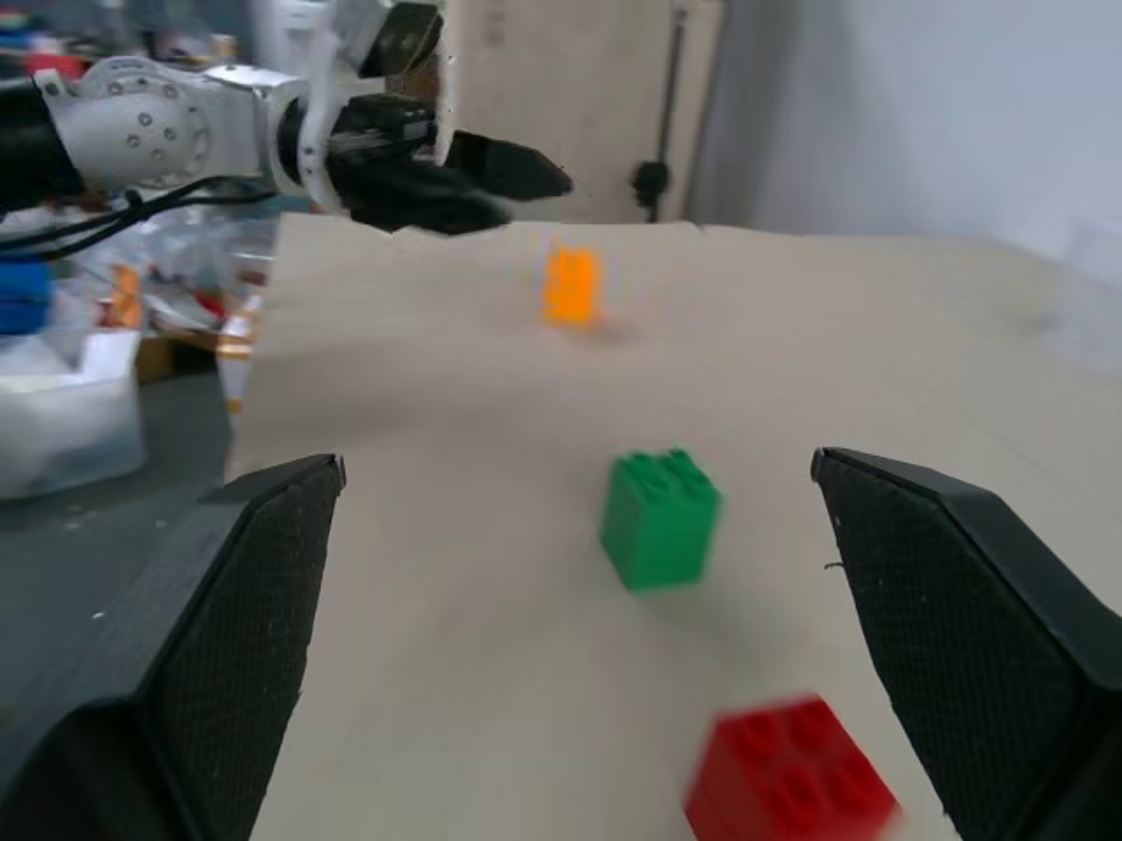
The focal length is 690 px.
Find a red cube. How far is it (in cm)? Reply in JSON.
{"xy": [789, 771], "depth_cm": 15.0}
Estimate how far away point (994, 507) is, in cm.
7.4
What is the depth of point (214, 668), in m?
0.063
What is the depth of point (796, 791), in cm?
14.7
